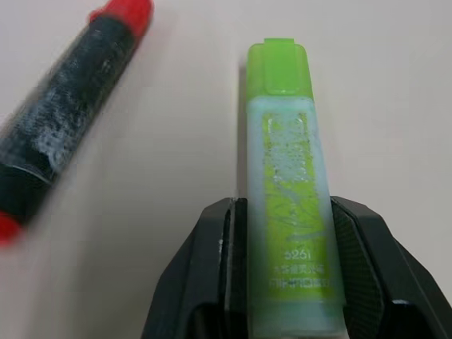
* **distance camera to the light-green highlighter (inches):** 3.0
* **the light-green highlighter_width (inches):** 0.9
